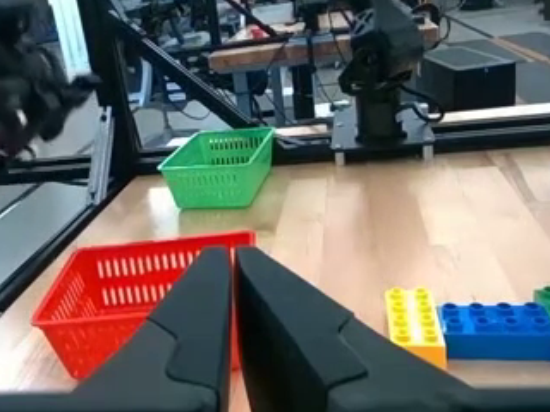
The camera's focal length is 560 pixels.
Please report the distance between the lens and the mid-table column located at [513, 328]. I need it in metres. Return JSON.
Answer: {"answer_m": 0.372}
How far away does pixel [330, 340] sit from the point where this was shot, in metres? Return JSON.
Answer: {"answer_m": 0.070}
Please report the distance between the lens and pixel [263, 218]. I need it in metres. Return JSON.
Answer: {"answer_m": 0.614}
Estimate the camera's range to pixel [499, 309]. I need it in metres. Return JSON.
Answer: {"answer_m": 0.389}
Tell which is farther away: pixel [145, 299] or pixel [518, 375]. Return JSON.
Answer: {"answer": "pixel [145, 299]"}
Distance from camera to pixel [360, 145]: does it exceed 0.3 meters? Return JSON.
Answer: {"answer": true}
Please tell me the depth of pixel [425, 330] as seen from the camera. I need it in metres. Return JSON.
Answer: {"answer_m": 0.372}
